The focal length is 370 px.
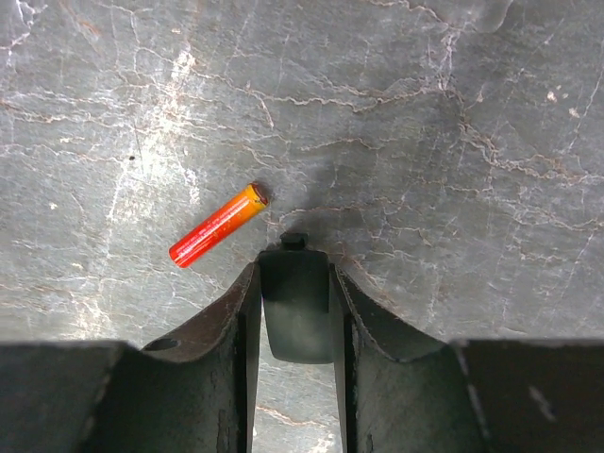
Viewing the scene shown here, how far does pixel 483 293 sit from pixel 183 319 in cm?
12.9

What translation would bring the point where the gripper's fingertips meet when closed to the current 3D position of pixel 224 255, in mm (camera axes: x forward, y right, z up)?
(1, -29, 7)

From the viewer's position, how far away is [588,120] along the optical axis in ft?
0.43

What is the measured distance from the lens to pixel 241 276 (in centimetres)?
12.9

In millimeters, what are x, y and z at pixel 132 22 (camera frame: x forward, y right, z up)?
(123, -57, 69)

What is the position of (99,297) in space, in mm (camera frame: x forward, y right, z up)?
(158, -86, -30)

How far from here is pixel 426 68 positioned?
0.13m

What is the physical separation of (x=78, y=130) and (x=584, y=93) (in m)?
0.18

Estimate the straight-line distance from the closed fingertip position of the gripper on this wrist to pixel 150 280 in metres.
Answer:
0.06

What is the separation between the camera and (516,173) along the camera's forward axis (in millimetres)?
138

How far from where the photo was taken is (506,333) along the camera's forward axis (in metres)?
0.16

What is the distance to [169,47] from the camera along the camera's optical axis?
125 mm

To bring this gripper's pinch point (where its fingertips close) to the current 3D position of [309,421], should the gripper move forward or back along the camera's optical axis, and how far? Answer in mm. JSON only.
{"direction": "forward", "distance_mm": 29}

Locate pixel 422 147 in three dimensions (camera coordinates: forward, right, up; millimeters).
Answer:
(135, 45, 29)

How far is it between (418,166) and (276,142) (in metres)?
0.05

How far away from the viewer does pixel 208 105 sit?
0.13 meters

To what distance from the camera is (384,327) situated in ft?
0.28

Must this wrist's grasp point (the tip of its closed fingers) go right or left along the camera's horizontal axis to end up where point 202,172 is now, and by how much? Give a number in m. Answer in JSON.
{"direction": "left", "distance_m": 0.035}

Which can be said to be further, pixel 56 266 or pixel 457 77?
pixel 56 266

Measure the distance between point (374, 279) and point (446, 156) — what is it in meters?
0.06

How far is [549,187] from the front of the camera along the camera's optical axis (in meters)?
0.14

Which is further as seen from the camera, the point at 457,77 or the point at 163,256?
the point at 163,256

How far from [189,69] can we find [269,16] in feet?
0.11

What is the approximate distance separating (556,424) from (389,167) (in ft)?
0.38
